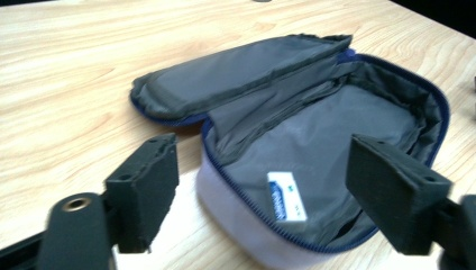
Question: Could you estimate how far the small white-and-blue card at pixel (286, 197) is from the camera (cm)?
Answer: around 17.0 cm

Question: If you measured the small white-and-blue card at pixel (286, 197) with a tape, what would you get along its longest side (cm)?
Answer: around 3.8 cm

